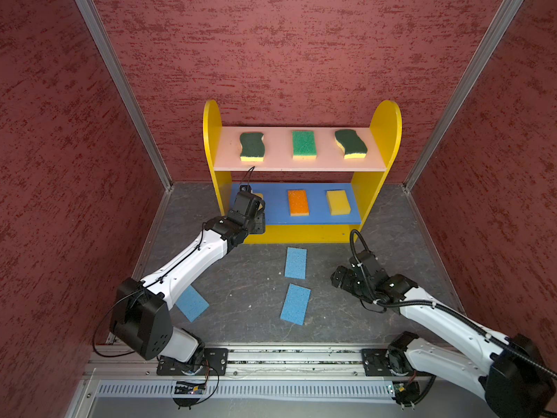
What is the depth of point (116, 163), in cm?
88.9
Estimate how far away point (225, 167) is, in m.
0.700
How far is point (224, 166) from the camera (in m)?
0.709
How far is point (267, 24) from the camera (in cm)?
74.7
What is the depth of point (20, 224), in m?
0.556
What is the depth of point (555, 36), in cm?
61.2
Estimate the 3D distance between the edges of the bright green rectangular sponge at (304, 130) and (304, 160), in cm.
11.4
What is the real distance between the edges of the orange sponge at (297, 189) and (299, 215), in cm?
10.9
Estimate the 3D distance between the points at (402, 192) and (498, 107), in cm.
51.1
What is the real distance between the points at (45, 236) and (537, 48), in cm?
133.1
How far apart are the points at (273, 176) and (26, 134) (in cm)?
87.0
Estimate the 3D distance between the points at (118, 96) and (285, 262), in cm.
85.5
